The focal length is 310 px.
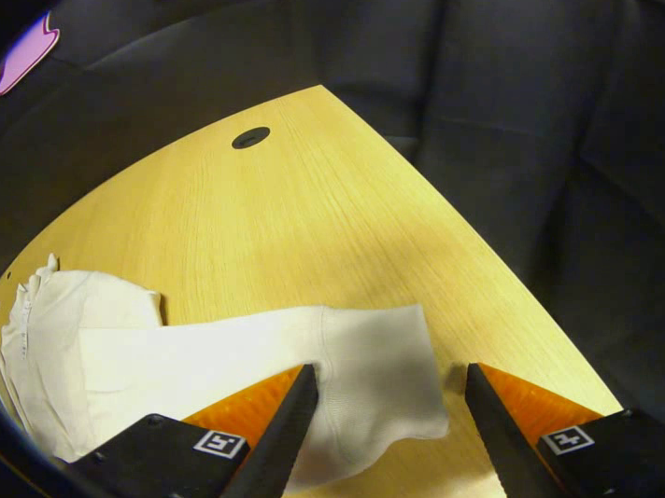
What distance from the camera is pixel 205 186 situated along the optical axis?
30.5 centimetres

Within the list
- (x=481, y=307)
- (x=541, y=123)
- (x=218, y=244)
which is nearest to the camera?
(x=481, y=307)

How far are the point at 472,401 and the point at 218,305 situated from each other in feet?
0.560

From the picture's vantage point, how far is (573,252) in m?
0.428

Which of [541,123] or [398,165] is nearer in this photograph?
[398,165]

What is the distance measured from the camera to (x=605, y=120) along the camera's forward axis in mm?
262

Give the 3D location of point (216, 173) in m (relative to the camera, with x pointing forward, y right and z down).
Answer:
(0.318, -0.137, -0.095)

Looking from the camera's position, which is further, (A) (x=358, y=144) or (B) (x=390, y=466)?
(A) (x=358, y=144)

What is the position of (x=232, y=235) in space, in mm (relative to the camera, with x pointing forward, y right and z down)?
(240, -84, -12)

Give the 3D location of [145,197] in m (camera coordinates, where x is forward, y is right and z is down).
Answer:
(0.338, -0.254, -0.073)

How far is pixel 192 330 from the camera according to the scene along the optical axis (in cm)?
18.7

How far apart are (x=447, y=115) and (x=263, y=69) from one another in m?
0.329

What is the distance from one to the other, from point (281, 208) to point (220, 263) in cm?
7.3

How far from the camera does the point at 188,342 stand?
0.180 m

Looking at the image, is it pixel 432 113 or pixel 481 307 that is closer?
pixel 481 307

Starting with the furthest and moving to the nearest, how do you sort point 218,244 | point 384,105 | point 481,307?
point 384,105 → point 218,244 → point 481,307

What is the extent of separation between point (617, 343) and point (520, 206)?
1.283 ft

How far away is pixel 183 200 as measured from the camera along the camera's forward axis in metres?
0.301

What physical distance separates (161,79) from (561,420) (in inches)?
22.64

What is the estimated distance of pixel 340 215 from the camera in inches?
9.08

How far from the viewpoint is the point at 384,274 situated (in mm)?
188

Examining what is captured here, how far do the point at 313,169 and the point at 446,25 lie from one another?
0.367 m

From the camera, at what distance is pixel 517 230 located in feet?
1.694
